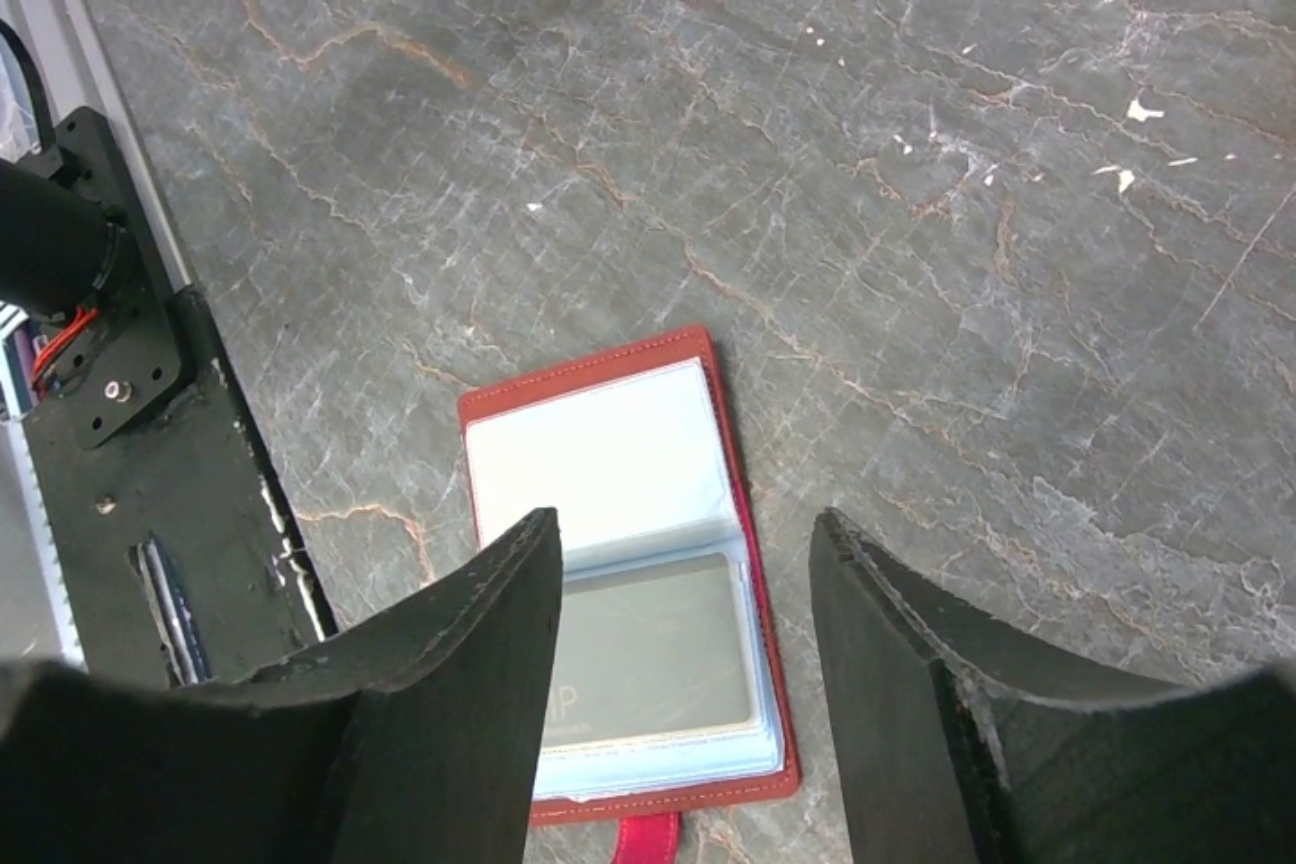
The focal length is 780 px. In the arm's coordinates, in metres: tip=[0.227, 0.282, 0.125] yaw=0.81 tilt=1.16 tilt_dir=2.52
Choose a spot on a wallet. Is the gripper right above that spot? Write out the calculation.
Wallet: pixel (598, 436)
Going straight down, the gripper lands at: (793, 569)
Error right in the image ≈ -0.067 m
Error up in the image ≈ 0.048 m
Image right, in the arm's axes = (cos(yaw), sin(yaw)) = (cos(0.81), sin(0.81)) = (0.689, 0.724)
Image up, in the arm's axes = (-sin(yaw), cos(yaw)) = (-0.724, 0.689)
Move = error right × image right + error up × image up = -0.067 × (0.689, 0.724) + 0.048 × (-0.724, 0.689) = (-0.081, -0.015) m
Goal = tip + move = (0.227, 0.282) + (-0.081, -0.015) = (0.146, 0.267) m
Distance to move = √((-0.081)² + (-0.015)²) = 0.082 m
Lined up (within 0.02 m)? 0.082 ≥ 0.02, so no
